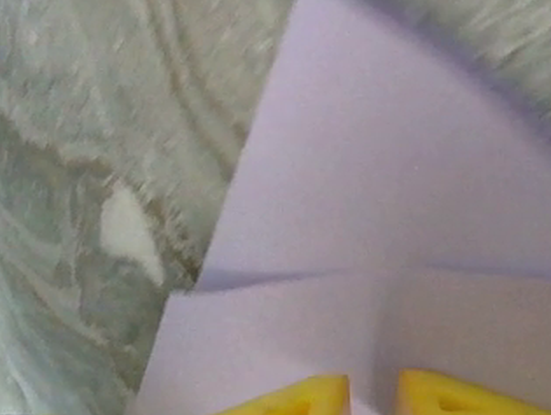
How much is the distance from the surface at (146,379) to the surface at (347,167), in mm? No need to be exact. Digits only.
75
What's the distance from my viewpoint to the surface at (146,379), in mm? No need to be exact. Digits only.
145
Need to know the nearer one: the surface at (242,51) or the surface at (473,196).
surface at (473,196)
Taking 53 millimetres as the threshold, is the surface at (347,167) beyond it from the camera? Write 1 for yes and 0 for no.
1
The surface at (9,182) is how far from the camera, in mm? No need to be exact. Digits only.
176
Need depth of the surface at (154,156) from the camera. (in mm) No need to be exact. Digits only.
127
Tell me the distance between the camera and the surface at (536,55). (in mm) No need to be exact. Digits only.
70
